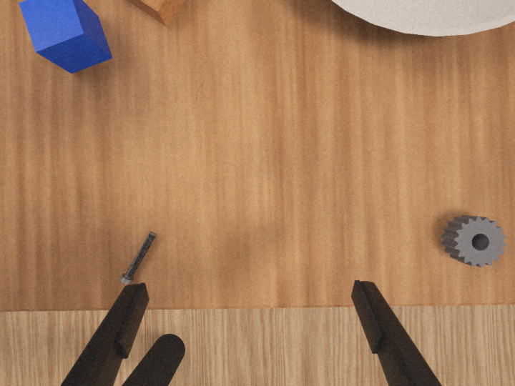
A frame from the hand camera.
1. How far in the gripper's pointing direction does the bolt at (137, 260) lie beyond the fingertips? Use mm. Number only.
43
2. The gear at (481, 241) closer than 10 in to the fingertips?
Yep.
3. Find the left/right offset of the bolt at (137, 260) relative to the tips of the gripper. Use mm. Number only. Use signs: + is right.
-57
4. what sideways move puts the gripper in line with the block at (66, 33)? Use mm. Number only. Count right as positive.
-80
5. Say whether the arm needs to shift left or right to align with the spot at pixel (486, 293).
right
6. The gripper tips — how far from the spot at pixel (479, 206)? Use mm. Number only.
123
